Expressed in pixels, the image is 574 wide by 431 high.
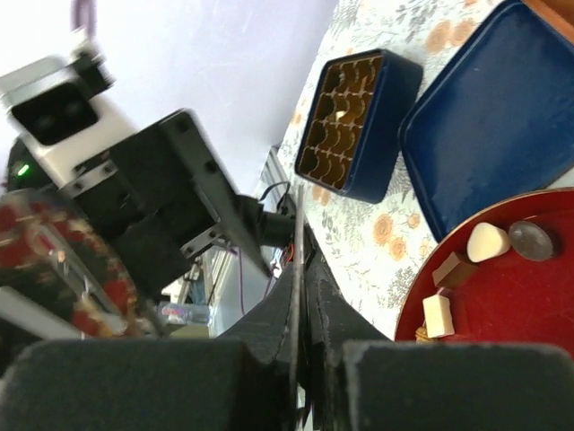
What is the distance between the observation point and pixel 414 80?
1.498 feet

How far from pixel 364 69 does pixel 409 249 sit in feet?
0.830

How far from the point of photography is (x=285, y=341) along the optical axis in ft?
0.238

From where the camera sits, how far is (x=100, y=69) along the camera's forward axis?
239 mm

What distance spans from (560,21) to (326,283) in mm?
276

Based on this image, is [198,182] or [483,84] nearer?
[198,182]

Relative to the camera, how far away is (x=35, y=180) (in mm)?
294

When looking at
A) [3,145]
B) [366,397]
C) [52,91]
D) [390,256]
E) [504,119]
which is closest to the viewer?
[366,397]

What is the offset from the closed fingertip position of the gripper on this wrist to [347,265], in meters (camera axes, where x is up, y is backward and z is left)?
(-0.049, -0.385, -0.076)

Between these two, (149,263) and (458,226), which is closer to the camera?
(149,263)

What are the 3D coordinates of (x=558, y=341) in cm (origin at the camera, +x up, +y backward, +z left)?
(-8.8, -25.7, -19.0)

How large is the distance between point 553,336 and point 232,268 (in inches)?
34.22

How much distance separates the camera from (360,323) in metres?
0.082

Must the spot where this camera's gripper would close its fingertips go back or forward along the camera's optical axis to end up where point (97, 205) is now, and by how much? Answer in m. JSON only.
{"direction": "forward", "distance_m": 0.109}

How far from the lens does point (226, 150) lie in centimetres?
92.6

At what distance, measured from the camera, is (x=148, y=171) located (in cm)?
25.5

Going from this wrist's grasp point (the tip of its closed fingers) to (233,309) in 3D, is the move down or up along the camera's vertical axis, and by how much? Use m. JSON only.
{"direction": "down", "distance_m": 0.215}

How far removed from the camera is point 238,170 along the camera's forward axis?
963 millimetres

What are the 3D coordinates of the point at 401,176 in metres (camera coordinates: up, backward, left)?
(0.047, -0.463, -0.139)

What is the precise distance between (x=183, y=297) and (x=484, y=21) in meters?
1.461

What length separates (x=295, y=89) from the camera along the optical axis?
878mm

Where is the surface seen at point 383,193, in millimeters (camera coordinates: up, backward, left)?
(28, -484, -122)

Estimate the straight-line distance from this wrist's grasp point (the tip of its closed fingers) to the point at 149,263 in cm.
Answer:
15.9

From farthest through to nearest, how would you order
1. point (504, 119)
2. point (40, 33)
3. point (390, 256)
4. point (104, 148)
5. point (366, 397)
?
point (40, 33) > point (390, 256) > point (504, 119) > point (104, 148) > point (366, 397)

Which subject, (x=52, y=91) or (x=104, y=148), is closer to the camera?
(x=52, y=91)

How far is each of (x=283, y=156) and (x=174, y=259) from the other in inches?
23.98

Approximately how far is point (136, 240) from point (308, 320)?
8.10 inches
